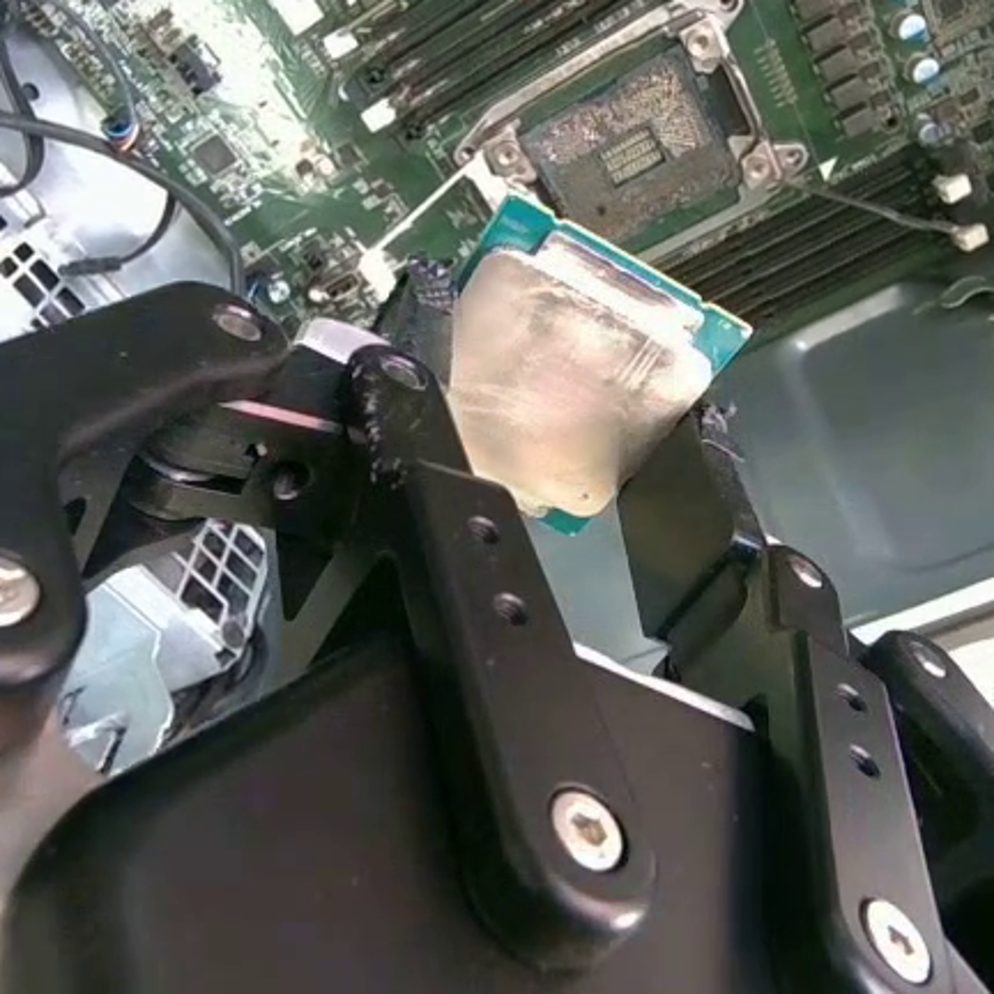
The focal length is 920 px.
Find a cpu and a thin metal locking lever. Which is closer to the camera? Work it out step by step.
Cpu: at (569, 385), depth ≈ 14.5 cm
Thin metal locking lever: at (900, 217), depth ≈ 31.1 cm
Comparison: 14.5 < 31.1
Closer: cpu
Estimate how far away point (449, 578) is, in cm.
7.9
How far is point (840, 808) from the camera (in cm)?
7.7
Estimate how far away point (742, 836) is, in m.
0.078
